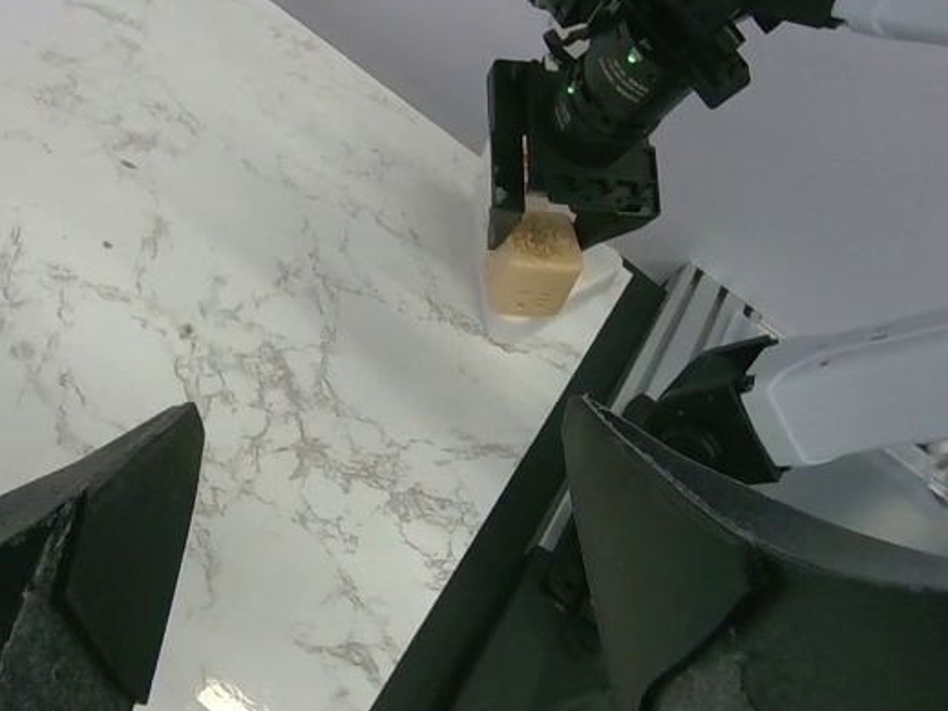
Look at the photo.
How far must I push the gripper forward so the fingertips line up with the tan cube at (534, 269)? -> About 267 millimeters along the axis.
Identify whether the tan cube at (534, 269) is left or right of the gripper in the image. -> Looks like right.
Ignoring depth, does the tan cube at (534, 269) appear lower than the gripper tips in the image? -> No.
